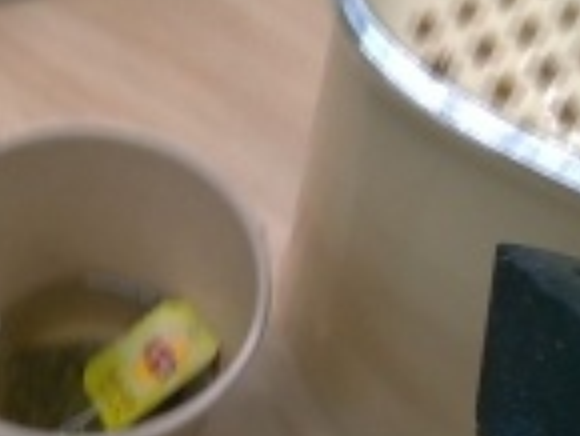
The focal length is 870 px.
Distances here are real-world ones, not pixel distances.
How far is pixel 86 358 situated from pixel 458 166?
4.72 inches

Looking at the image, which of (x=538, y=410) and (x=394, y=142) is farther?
(x=394, y=142)

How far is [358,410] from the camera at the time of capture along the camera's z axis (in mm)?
223

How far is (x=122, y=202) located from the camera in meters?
0.20

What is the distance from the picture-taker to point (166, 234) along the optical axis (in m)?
0.20

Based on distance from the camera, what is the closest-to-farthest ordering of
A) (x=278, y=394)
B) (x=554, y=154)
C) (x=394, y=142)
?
(x=554, y=154) < (x=394, y=142) < (x=278, y=394)

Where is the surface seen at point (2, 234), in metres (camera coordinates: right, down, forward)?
(-0.066, 0.004, 0.192)

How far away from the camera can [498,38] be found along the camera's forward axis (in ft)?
0.61

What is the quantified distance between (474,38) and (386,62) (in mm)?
52

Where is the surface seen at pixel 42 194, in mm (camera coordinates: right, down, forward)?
(-56, -6, 190)

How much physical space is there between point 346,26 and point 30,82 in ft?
0.59

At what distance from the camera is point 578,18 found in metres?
0.19

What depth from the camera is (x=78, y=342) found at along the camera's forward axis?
0.731ft

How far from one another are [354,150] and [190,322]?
0.215ft

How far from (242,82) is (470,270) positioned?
0.551 ft

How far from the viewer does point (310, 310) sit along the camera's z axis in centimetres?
22.6

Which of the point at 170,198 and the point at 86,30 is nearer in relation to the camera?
the point at 170,198

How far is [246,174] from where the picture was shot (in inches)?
11.29

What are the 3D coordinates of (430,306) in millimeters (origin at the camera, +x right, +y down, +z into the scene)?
(26, 17, 173)

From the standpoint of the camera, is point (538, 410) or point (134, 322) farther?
point (134, 322)

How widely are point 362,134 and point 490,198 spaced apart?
2.8 centimetres

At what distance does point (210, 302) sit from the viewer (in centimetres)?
20.4

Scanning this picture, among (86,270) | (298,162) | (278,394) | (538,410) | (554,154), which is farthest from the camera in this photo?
(298,162)
